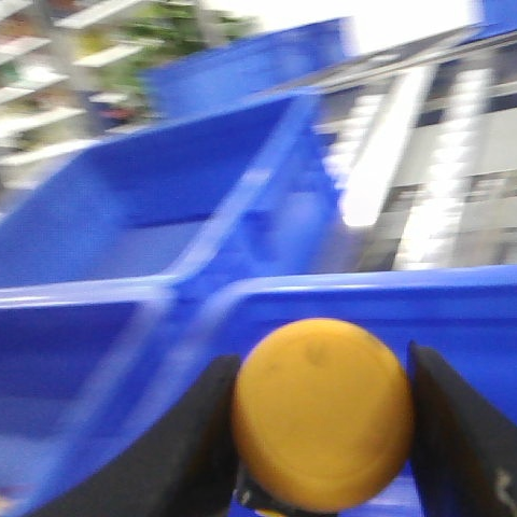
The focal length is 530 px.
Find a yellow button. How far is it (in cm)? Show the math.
Position in the image: (322, 401)
Edge pixels: (233, 415), (411, 415)
Span in pixels = 411 - 233 = 178 px
Physical span ≈ 3.5 cm
Depth = focal length × physical span / span in pixels = 530 × 3.5 / 178 = 10.4 cm
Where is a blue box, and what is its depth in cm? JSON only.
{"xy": [210, 80], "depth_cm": 154.2}
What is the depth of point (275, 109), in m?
0.659
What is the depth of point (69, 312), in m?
0.457
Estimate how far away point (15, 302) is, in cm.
48.5
